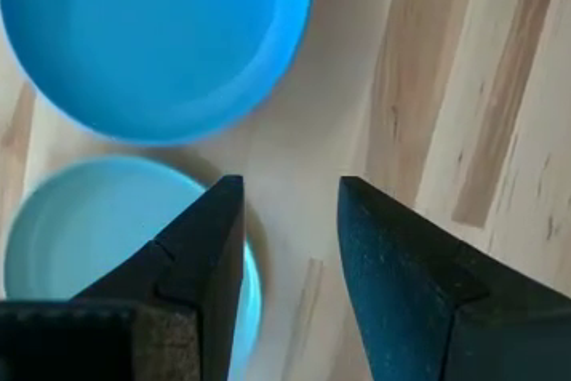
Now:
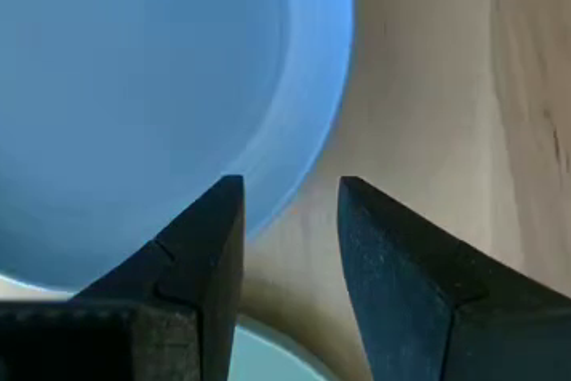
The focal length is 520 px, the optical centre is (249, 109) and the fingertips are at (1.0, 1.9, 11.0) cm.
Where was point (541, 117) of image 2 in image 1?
[391, 112]
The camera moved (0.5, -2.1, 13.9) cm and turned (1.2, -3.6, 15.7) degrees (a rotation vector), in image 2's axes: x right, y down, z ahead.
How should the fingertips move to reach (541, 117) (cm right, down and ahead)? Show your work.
Match in image 1: (391, 112)
Lens distortion: small
With the camera's turn undone = (391, 112) rotated by (-1.2, 3.6, -15.7) degrees = (423, 79)
Parallax in x = 423 - 541 = -118 px
Pixels from centre = 423 - 249 = 174 px
Depth = (focal length · move right - pixels from centre · move ahead) / parallax = (520 · 0.5 - 174 · 13.9) / (-118) = (260 - 2418.6) / (-118) = -2158.6 / (-118) = 18.3 cm
Right of the camera = (x - centre x) · depth / focal length = (541 - 249) · 18.3 / 520 = 10.3 cm
Down from the camera = (y - centre y) · depth / focal length = (117 - 109) · 18.3 / 520 = 0.3 cm
From the fingertips = (right, down, depth) - fingertips = (10.3, 0.3, 18.3) - (1.0, 1.9, 11.0) = (9.3, -1.6, 7.3) cm
Between the fingers? no
